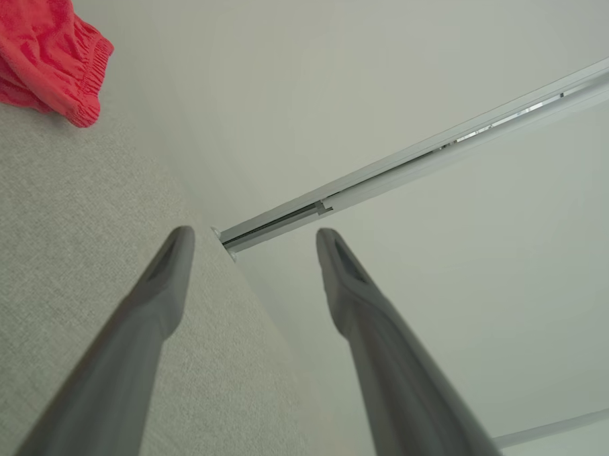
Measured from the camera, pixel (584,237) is 32.4 in away.
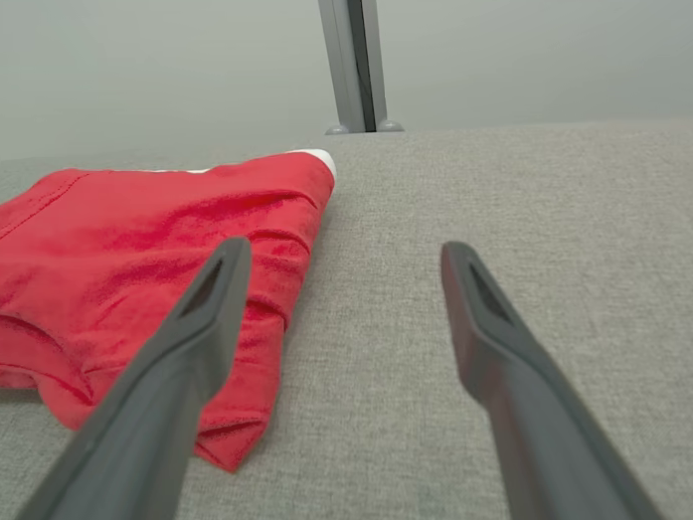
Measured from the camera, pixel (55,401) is 6.9 in away.
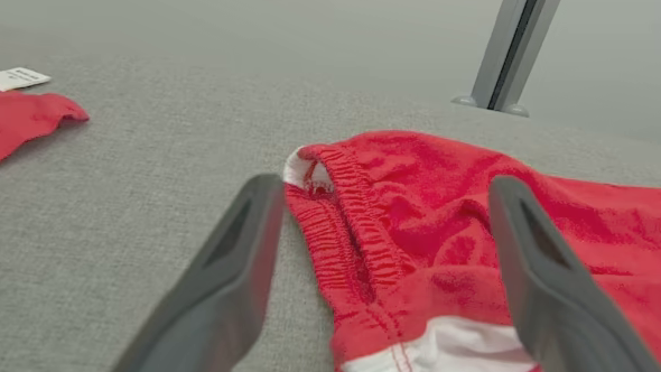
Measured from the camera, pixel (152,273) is 9.0 in away.
